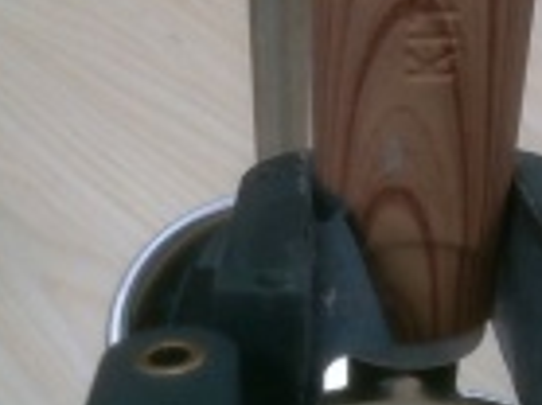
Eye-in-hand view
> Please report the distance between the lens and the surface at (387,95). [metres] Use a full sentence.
The photo places the surface at (387,95) at a depth of 0.085 m.
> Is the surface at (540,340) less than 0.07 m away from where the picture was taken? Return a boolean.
False
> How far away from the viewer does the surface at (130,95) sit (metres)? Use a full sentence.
Along the camera's viewing axis, the surface at (130,95) is 0.460 m out.
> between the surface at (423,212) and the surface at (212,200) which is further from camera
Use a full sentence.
Between the surface at (423,212) and the surface at (212,200), the more distant from the lens is the surface at (212,200).
